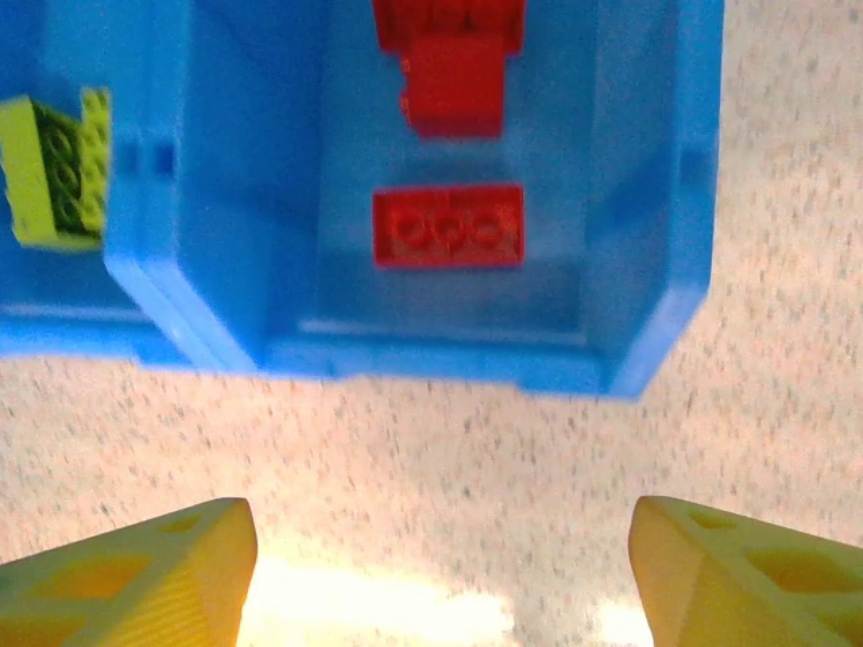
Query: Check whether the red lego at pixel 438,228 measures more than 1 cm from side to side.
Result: yes
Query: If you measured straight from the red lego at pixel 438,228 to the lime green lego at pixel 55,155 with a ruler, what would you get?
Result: That's roughly 18.4 cm.
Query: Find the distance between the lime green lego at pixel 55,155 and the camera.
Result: I'd estimate 24.4 cm.
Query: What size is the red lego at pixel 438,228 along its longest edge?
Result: Probably 6.3 cm.
